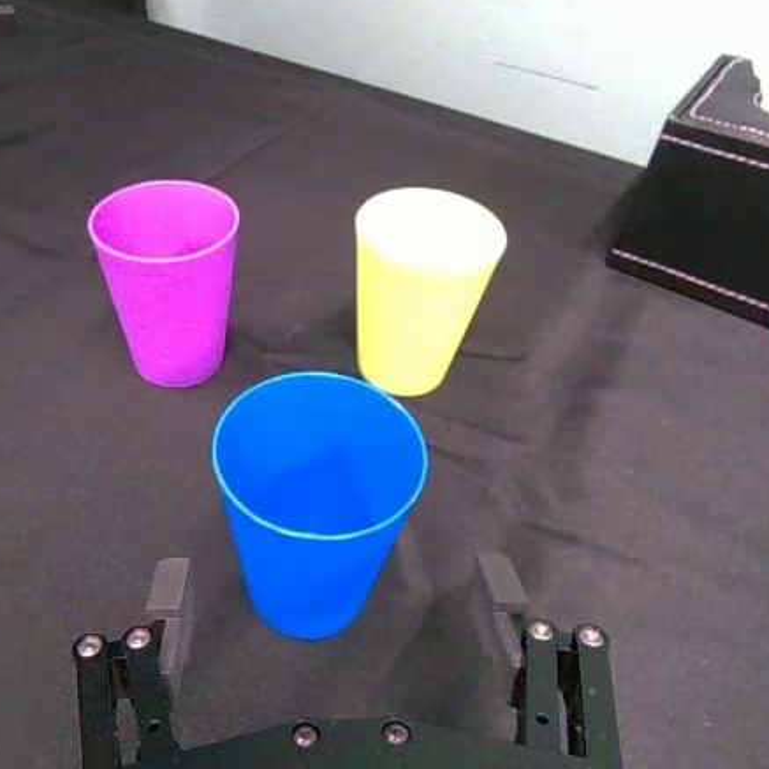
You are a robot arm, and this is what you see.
Q: In the real world, how long is the purple plastic cup located at (x=168, y=282)?
A: About 96 millimetres, I think.
Q: Give me the width of the lime yellow-green plastic cup located at (x=426, y=289), please.
A: 56 millimetres
Q: The purple plastic cup located at (x=168, y=282): how wide?
A: Just about 54 millimetres.
Q: distance camera the lime yellow-green plastic cup located at (x=426, y=289)
A: Maybe 279 millimetres.
Q: please estimate depth for the blue plastic cup located at (x=317, y=507)
A: Roughly 268 millimetres from the viewpoint.
Q: Depth reading at the purple plastic cup located at (x=168, y=282)?
A: It's 279 millimetres away.
